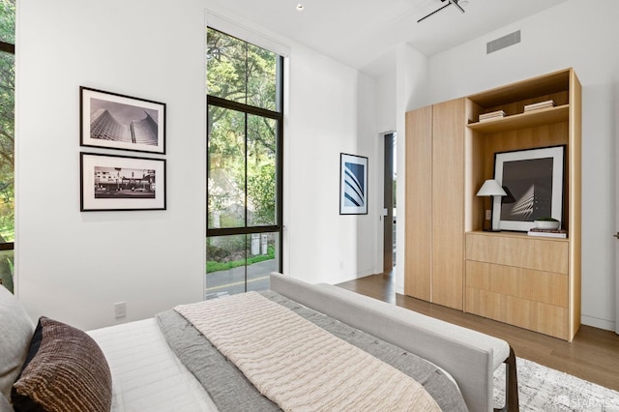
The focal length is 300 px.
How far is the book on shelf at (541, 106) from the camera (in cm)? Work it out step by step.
Endpoints: (523, 109), (555, 102)
Real size: about 30.3 cm
Size in pixels = sqrt((555 - 523)^2 + (109 - 102)^2) = 33 px
Distance = focal length * real size / size in pixels = 300 * 30.3 / 33 = 275.5 cm
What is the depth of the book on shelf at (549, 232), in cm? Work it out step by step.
Endpoints: (527, 232), (567, 234)
Real size: about 37.3 cm
Size in pixels = sqrt((567 - 527)^2 + (234 - 232)^2) = 40 px
Distance = focal length * real size / size in pixels = 300 * 37.3 / 40 = 279.8 cm
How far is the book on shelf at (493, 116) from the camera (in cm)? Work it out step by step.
Endpoints: (478, 118), (505, 113)
Real size: about 28.5 cm
Size in pixels = sqrt((505 - 478)^2 + (118 - 113)^2) = 27 px
Distance = focal length * real size / size in pixels = 300 * 28.5 / 27 = 316.7 cm
